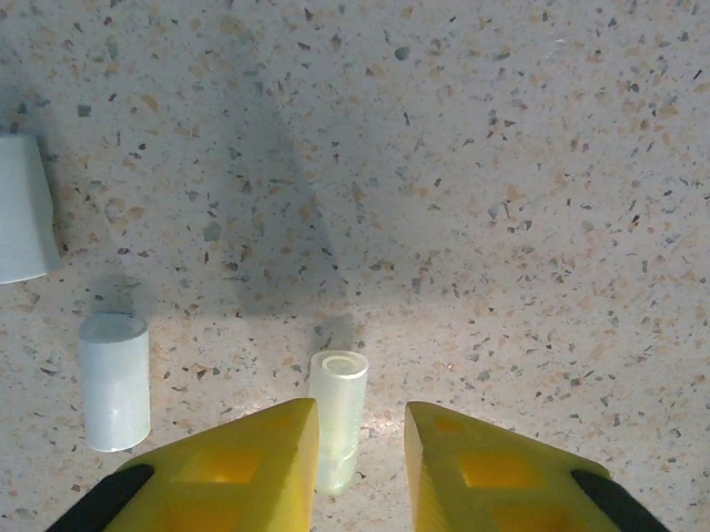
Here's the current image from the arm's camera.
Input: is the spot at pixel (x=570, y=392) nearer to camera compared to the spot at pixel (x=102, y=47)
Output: no
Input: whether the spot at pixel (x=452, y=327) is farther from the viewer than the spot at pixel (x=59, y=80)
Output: yes
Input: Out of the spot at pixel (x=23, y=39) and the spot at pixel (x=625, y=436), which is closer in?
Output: the spot at pixel (x=23, y=39)
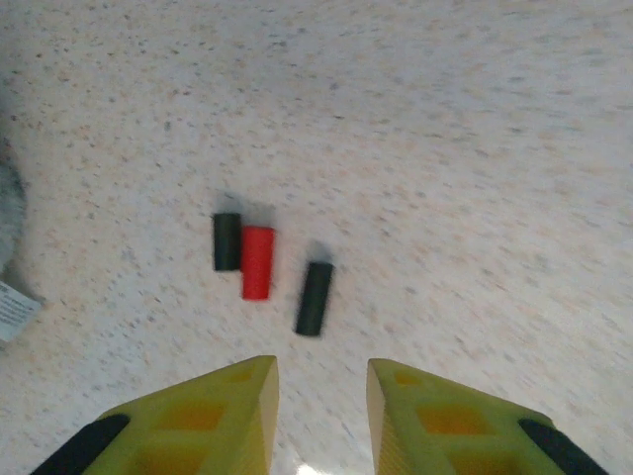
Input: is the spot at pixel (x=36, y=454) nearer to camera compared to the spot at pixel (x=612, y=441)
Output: no
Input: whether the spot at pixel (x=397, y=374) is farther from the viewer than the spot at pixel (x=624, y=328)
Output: no
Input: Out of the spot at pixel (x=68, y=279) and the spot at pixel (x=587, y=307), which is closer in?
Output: the spot at pixel (x=587, y=307)
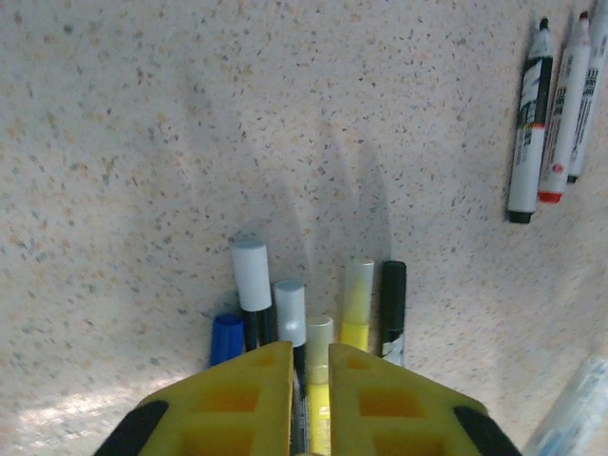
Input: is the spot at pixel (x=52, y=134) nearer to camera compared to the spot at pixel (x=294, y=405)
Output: yes
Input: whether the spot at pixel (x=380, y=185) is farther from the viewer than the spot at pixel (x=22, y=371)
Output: yes
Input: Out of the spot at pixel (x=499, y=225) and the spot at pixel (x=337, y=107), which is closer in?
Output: the spot at pixel (x=337, y=107)
